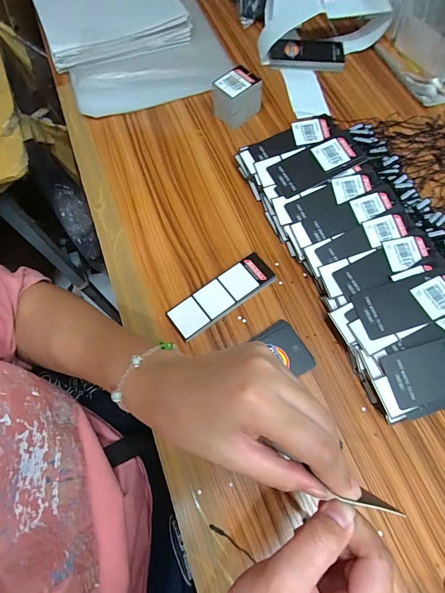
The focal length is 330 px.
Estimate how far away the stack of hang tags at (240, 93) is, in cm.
43.9
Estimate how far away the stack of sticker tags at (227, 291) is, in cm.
35.7
